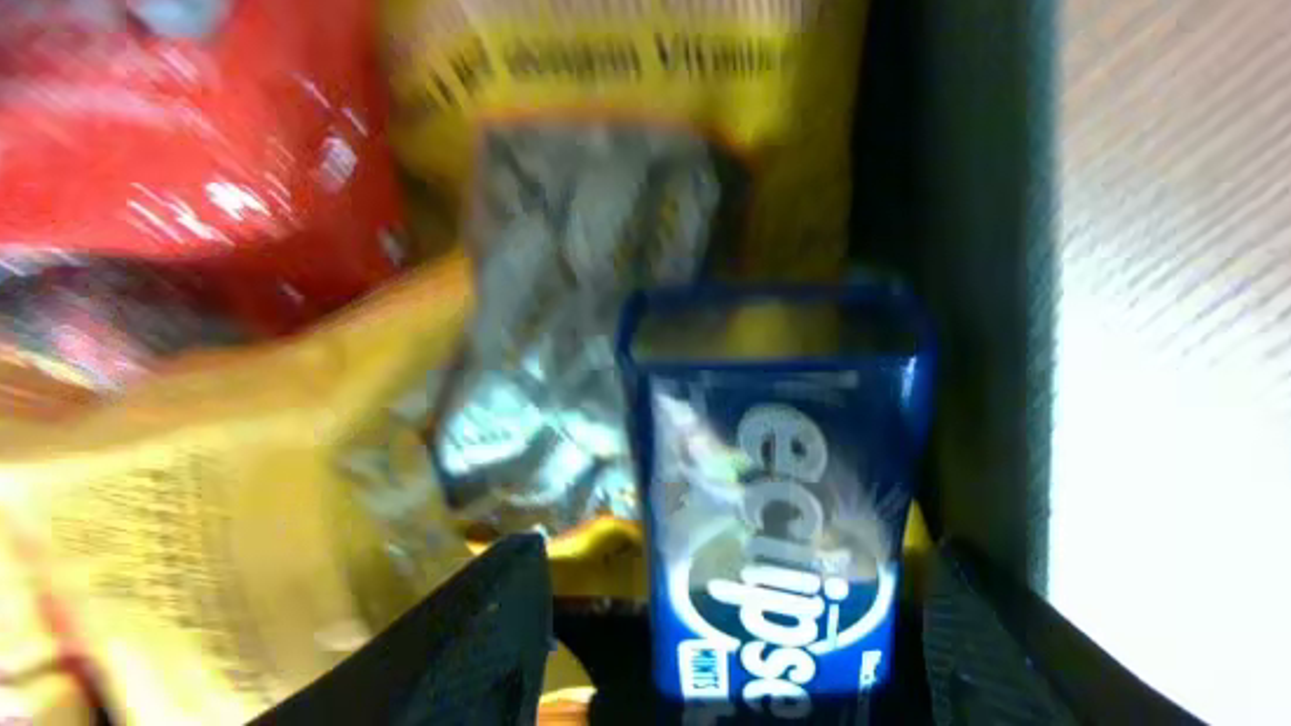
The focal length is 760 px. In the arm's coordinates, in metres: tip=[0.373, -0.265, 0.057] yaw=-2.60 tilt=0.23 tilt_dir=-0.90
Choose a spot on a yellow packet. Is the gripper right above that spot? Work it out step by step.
Yellow packet: at (624, 22)
Going straight down, the gripper lands at: (722, 575)
Offset right in the picture ≈ -0.015 m
Offset up in the picture ≈ 0.068 m
Picture right, in the arm's axes = (cos(yaw), sin(yaw)) = (cos(-2.60), sin(-2.60)) = (-0.857, -0.516)
Picture up, in the arm's axes = (-sin(yaw), cos(yaw)) = (0.516, -0.857)
Move = offset right × picture right + offset up × picture up = -0.015 × (-0.857, -0.516) + 0.068 × (0.516, -0.857) = (0.048, -0.051) m
Target = tip + move = (0.373, -0.265) + (0.048, -0.051) = (0.421, -0.316) m
Length of the move = √(0.048² + (-0.051)²) = 0.070 m
Lined up (within 0.02 m)? 0.070 ≥ 0.02, so no
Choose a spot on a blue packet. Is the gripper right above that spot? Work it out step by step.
Blue packet: at (776, 373)
Going straight down, the gripper lands at: (722, 575)
Offset right in the picture ≈ 0.006 m
Offset up in the picture ≈ 0.029 m
Picture right, in the arm's axes = (cos(yaw), sin(yaw)) = (cos(-2.60), sin(-2.60)) = (-0.857, -0.516)
Picture up, in the arm's axes = (-sin(yaw), cos(yaw)) = (0.516, -0.857)
Move = offset right × picture right + offset up × picture up = 0.006 × (-0.857, -0.516) + 0.029 × (0.516, -0.857) = (0.010, -0.028) m
Target = tip + move = (0.373, -0.265) + (0.010, -0.028) = (0.383, -0.293) m
Length of the move = √(0.010² + (-0.028)²) = 0.030 m
Lined up (within 0.02 m)? 0.030 ≥ 0.02, so no
